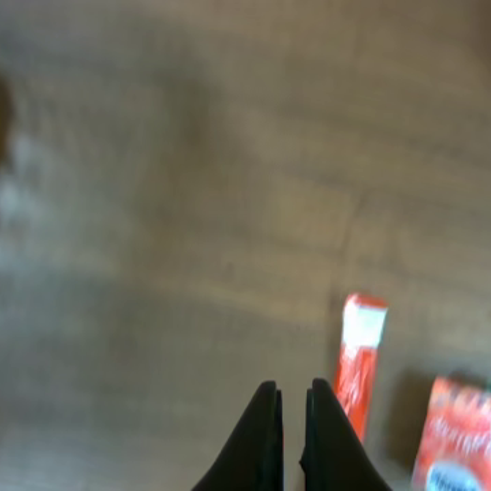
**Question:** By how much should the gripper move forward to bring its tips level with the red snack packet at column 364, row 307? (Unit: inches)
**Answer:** 7.5 inches

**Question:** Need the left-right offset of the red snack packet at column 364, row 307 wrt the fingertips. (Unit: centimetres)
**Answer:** 4.8 centimetres right

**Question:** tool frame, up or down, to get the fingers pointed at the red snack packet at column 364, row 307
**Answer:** down

